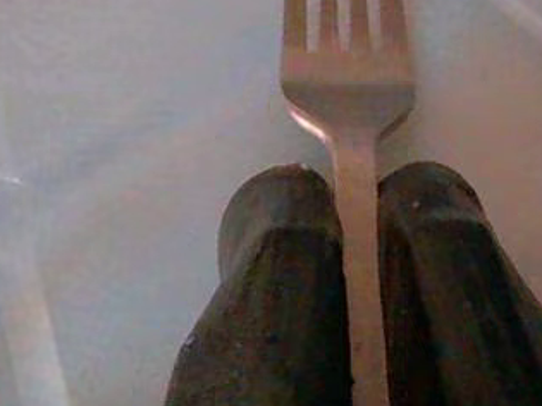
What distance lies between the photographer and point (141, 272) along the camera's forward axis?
11.1 centimetres

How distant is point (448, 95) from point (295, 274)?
6.3 cm

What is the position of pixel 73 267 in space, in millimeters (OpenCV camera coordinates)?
(-32, 10, 114)

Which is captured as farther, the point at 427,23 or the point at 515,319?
the point at 427,23

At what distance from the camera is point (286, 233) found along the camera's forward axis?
0.076 metres

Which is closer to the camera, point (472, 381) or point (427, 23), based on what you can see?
point (472, 381)

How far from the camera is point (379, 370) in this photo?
77 mm

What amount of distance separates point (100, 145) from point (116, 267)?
0.026 meters

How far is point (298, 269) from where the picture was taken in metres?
0.071

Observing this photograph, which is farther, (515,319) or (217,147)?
(217,147)

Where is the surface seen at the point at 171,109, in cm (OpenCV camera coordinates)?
(-1.9, -1.7, 12.8)

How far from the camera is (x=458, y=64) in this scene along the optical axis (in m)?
0.123

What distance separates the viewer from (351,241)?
91mm

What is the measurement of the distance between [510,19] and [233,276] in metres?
0.083

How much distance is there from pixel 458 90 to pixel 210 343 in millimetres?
74

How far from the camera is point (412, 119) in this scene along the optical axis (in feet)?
0.391

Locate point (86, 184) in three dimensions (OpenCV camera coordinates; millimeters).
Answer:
(-33, -3, 123)

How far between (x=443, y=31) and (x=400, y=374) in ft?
0.253

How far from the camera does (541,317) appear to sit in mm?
67

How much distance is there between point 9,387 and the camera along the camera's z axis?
0.107m

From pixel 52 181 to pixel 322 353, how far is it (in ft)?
0.252
